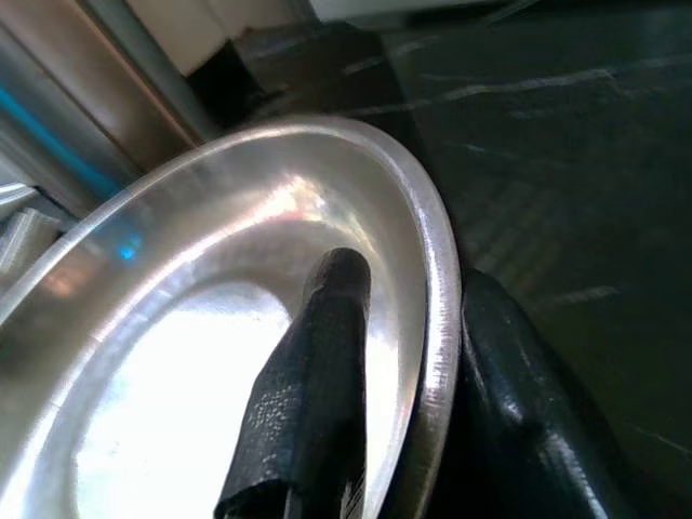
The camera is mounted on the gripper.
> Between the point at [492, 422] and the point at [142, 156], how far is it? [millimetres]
Estimated: 255 millimetres.
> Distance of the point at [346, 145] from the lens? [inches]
That's 5.4 inches.
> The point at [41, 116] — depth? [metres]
I'd say 0.232 metres.
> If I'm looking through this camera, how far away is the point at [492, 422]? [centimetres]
The point at [492, 422] sits about 6.2 centimetres away.
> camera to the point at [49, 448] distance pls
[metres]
The depth is 0.157 metres.
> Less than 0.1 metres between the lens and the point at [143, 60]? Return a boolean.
false
